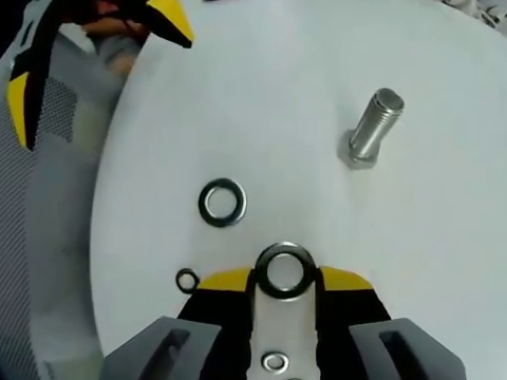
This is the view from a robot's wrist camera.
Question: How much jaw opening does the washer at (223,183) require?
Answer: About 35 mm.

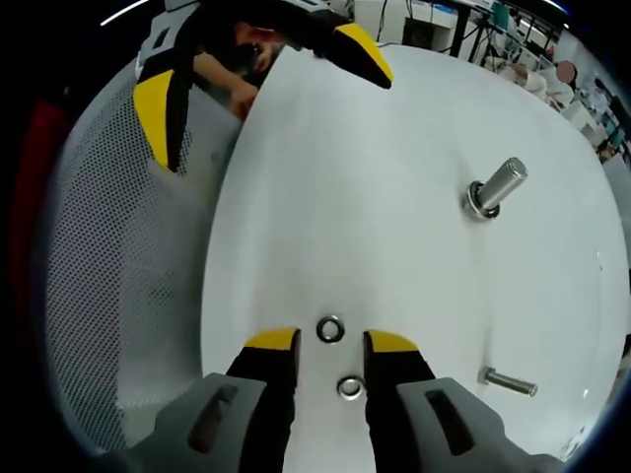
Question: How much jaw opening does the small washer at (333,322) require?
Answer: About 19 mm.

